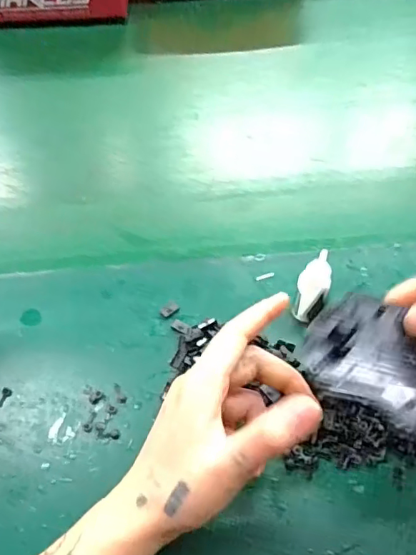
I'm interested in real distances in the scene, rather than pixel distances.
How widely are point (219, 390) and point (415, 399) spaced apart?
105mm

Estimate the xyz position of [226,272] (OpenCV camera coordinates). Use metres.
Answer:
(0.015, -0.003, 0.427)

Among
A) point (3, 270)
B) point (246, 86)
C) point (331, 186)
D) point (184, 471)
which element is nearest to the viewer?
point (184, 471)

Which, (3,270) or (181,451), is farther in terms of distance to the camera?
(3,270)

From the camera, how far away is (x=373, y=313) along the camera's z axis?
314 millimetres

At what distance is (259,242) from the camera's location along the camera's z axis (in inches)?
17.61

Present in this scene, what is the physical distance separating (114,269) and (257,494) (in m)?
0.209

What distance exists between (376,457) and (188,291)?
18.1 centimetres

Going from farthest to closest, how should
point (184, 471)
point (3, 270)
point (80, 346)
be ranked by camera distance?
point (3, 270), point (80, 346), point (184, 471)

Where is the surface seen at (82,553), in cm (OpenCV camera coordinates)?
(-6.5, 14.4, 26.3)

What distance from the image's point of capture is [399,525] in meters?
0.327

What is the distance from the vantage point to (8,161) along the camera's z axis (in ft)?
1.688

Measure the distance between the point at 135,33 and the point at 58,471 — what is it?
1.590 feet

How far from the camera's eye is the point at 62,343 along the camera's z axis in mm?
396

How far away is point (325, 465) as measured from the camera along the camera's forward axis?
34.5 centimetres

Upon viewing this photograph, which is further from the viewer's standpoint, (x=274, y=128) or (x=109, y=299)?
(x=274, y=128)

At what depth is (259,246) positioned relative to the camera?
44.4 cm

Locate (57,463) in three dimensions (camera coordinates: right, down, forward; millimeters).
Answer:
(-103, 127, 349)

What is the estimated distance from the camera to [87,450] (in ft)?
1.163

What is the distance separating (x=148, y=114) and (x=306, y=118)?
15.7 cm

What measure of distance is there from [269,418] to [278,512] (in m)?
0.114

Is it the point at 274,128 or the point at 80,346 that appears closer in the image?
the point at 80,346

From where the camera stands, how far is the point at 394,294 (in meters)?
0.320
